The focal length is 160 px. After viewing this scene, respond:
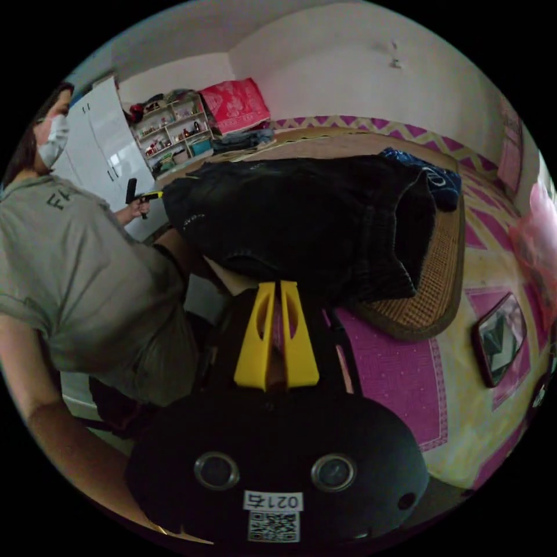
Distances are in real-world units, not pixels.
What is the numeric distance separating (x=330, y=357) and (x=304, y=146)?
99.2cm

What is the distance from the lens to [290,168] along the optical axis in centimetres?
41.1

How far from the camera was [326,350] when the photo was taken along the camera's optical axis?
69 millimetres

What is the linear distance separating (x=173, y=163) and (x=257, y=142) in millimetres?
2108

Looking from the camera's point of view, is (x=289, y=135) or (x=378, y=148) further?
(x=289, y=135)

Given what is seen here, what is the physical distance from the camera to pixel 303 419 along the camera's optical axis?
0.041 m

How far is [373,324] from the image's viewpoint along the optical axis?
0.151 metres

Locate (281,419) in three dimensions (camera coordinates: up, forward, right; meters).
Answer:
(-0.043, 0.041, 0.000)

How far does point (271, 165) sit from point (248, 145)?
46.0 centimetres

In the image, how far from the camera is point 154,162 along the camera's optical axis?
1653mm

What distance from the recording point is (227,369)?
6.2cm

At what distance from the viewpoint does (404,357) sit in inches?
4.87

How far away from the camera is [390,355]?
129mm

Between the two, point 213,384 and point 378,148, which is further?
point 378,148

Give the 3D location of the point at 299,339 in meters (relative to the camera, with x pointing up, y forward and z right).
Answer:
(-0.027, 0.074, 0.009)

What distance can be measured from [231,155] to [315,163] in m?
0.646

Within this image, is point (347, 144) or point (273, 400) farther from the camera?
point (347, 144)

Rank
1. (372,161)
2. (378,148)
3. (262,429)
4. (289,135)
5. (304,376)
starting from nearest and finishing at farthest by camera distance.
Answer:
(262,429)
(304,376)
(372,161)
(378,148)
(289,135)

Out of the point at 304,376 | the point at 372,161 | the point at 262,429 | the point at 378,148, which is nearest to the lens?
the point at 262,429

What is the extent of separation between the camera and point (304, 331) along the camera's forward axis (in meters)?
0.079

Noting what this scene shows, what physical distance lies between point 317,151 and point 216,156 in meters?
0.621

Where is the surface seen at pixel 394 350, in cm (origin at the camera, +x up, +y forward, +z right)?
(-6.7, 13.0, 11.2)

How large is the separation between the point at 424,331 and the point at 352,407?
154 millimetres
